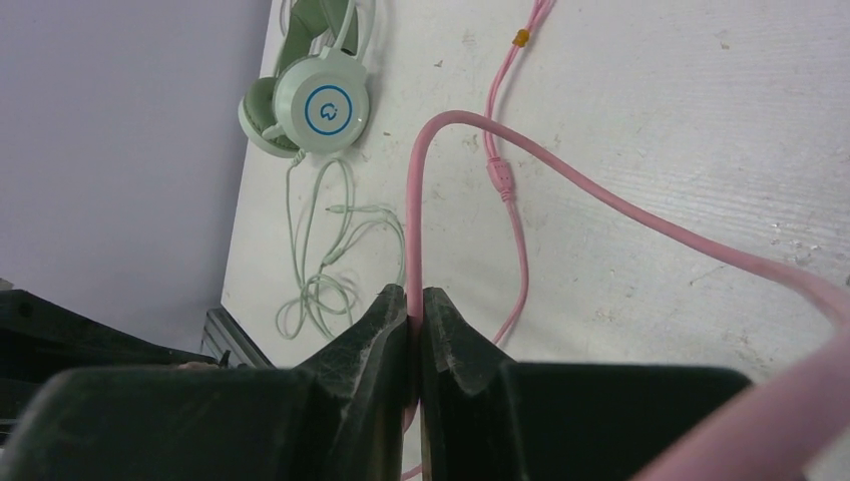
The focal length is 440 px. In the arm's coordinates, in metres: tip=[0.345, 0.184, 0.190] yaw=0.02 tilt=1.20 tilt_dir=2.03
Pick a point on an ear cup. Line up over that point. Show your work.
Ear cup: at (258, 119)
Where the gripper would land: (628, 294)
Offset right in the image ≈ -0.364 m
Offset up in the image ≈ 0.201 m
Image right, in the arm's axes = (cos(yaw), sin(yaw)) = (cos(0.02), sin(0.02)) = (1.000, 0.020)
Image up, in the arm's axes = (-sin(yaw), cos(yaw)) = (-0.020, 1.000)
Move = offset right × image right + offset up × image up = -0.364 × (1.000, 0.020) + 0.201 × (-0.020, 1.000) = (-0.368, 0.194) m
New position = tip + move = (0.345, 0.184) + (-0.368, 0.194) = (-0.023, 0.378) m
Length of the move = √((-0.368)² + 0.194²) = 0.416 m
Lined up already (within 0.02 m)? 0.416 ≥ 0.02, so no
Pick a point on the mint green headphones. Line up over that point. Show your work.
Mint green headphones: at (302, 105)
Where the gripper would land: (628, 294)
Offset right in the image ≈ -0.276 m
Offset up in the image ≈ 0.192 m
Image right, in the arm's axes = (cos(yaw), sin(yaw)) = (cos(0.02), sin(0.02)) = (1.000, 0.020)
Image up, in the arm's axes = (-sin(yaw), cos(yaw)) = (-0.020, 1.000)
Move = offset right × image right + offset up × image up = -0.276 × (1.000, 0.020) + 0.192 × (-0.020, 1.000) = (-0.280, 0.186) m
New position = tip + move = (0.345, 0.184) + (-0.280, 0.186) = (0.065, 0.370) m
Length of the move = √((-0.280)² + 0.186²) = 0.336 m
Lined up already (within 0.02 m)? 0.336 ≥ 0.02, so no
